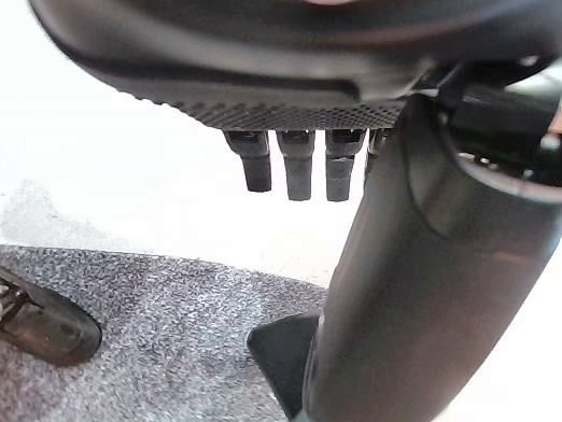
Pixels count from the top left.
Tell me the distance from the camera to the point at (42,176). Use m. Leave out the unit. Answer: 0.517
How far would I have to move to get from the point at (42,176) to the point at (86,178) in a straight line? Use m. Leave out the unit. Answer: 0.053
What's the depth of the point at (9,201) in this frame? Use m. Leave out the unit. Answer: 0.494
Distance from camera to the point at (339,421) minus distance to the point at (376,225): what is it? Use m. Leave out the unit. Answer: 0.050
Which is nearest the camera out of the point at (86,178) and the point at (367,297)? Answer: point at (367,297)
